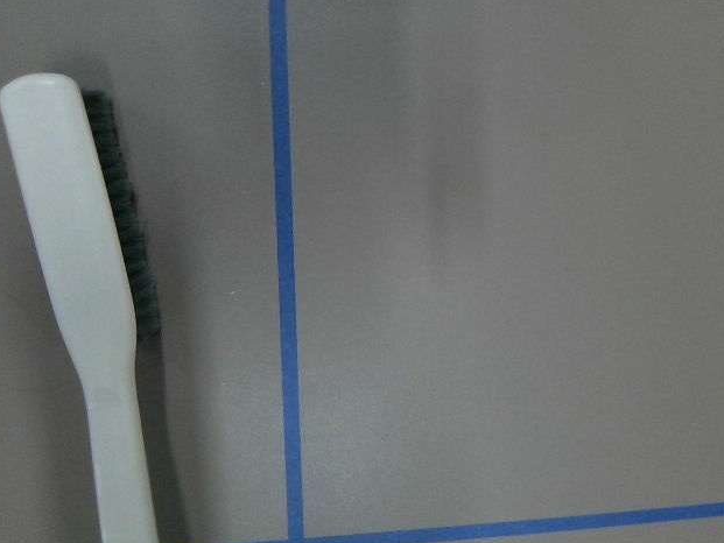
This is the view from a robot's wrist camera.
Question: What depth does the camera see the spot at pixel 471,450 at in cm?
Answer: The spot at pixel 471,450 sits about 34.7 cm away.

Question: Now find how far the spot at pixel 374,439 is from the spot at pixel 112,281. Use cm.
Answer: Looks like 18.2 cm.

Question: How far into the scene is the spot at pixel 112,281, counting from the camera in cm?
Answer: The camera is 27.4 cm from the spot at pixel 112,281.

